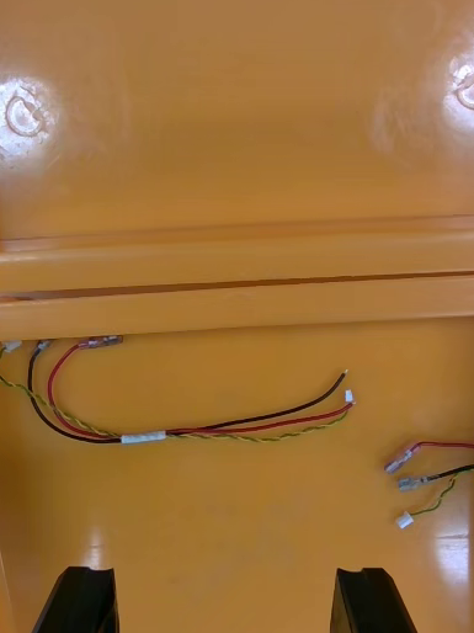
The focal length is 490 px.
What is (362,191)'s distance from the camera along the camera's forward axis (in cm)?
23.4

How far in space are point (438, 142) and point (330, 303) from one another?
0.11 m

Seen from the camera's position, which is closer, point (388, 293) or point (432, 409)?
point (388, 293)

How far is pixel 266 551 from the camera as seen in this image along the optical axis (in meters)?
0.27

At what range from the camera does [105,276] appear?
0.590 ft

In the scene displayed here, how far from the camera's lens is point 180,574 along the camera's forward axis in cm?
27.3

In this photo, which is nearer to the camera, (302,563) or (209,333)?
(209,333)

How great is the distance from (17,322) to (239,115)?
13.4cm

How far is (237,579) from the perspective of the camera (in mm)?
273

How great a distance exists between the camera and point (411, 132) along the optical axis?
229 mm

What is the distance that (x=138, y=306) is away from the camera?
0.18m

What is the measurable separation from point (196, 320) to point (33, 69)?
146 millimetres

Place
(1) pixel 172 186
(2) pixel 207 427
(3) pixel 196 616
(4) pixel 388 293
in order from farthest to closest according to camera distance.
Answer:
(3) pixel 196 616, (2) pixel 207 427, (1) pixel 172 186, (4) pixel 388 293

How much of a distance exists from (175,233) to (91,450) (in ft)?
0.41

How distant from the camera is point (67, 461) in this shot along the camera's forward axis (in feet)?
0.85

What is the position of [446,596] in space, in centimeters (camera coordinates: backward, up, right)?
(-27.3, -16.3, 12.2)

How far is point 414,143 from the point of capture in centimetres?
23.0

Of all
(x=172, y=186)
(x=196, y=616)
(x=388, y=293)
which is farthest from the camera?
(x=196, y=616)

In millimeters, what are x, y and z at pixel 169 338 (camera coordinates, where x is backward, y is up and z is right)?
(-248, -11, -35)

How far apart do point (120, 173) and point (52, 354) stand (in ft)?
0.32

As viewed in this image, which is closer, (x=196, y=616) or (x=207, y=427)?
(x=207, y=427)

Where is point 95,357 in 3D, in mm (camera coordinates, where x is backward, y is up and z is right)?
(-250, -22, -74)

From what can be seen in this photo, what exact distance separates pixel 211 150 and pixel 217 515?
19.1 centimetres
